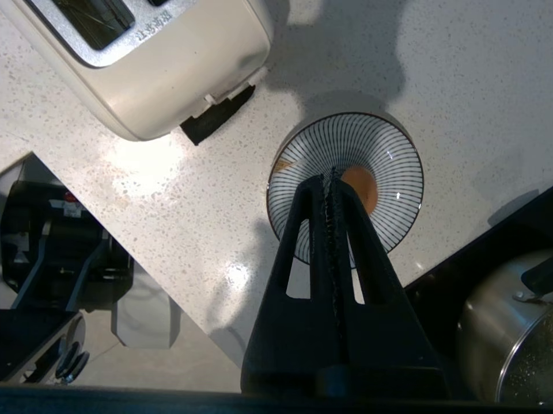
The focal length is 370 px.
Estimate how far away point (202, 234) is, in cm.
42.2
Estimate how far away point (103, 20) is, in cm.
19.7
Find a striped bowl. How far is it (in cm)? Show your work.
Position in the image: (379, 144)
Opposite edges: (271, 170), (423, 188)
Span in pixels = sqrt((423 - 271)^2 + (188 - 170)^2) = 153 px
Real span ≈ 17.6 cm
Depth = focal length * real span / span in pixels = 370 * 17.6 / 153 = 42.6 cm
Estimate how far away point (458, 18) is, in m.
0.388
